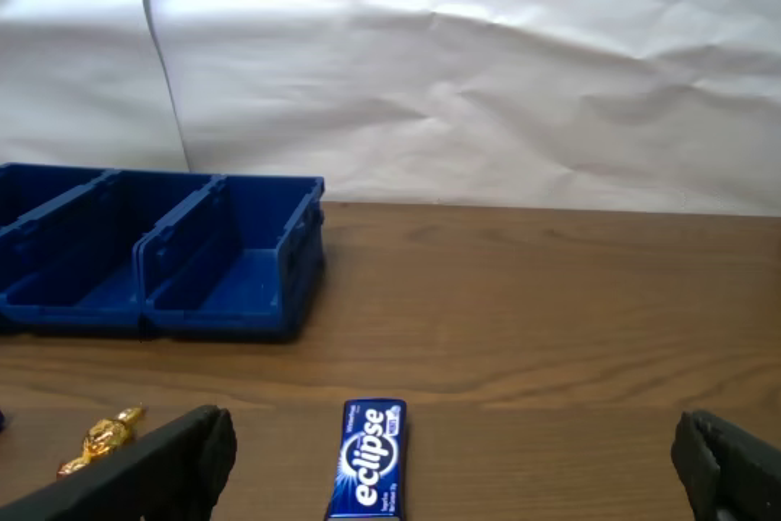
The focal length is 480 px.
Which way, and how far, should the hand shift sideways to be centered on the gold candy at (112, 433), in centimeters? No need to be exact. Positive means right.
-21
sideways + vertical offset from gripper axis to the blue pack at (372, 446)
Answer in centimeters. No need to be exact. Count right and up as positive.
(-5, -14)
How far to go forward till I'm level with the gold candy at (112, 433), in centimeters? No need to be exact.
12
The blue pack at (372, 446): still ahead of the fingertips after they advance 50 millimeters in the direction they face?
Yes
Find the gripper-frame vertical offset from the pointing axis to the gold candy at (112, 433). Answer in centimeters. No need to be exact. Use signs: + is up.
-14
